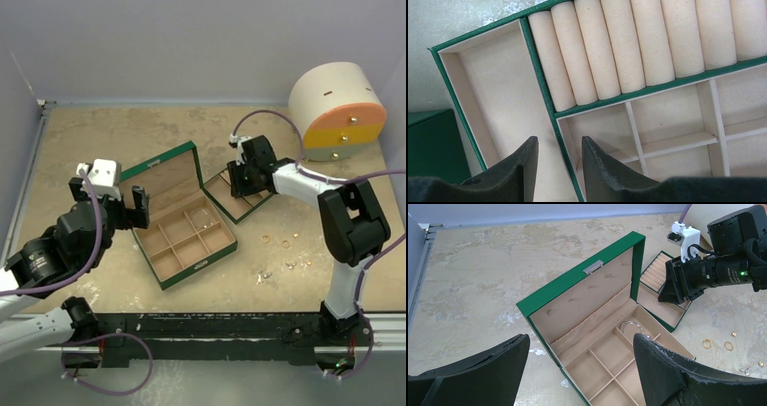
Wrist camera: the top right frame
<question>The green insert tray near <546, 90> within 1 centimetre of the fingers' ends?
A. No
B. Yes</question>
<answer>A</answer>
